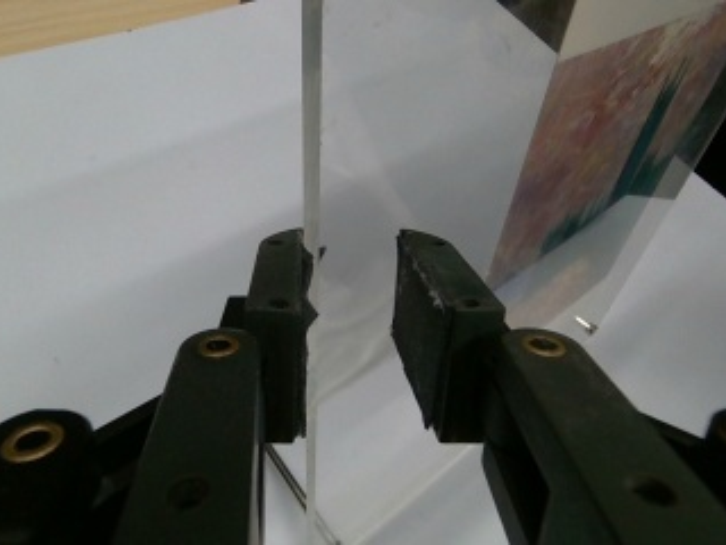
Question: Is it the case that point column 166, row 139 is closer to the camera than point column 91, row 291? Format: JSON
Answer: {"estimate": false}

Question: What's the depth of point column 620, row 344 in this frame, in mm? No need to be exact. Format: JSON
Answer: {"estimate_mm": 372}

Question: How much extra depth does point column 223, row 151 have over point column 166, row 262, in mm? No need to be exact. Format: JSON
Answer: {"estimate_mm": 55}

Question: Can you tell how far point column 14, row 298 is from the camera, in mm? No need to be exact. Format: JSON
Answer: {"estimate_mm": 251}

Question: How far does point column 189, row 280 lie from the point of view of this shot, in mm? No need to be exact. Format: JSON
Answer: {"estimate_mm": 288}

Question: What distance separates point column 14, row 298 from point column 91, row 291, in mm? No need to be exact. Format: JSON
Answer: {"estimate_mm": 39}

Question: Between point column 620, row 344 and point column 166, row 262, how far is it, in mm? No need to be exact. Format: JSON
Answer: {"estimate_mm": 320}

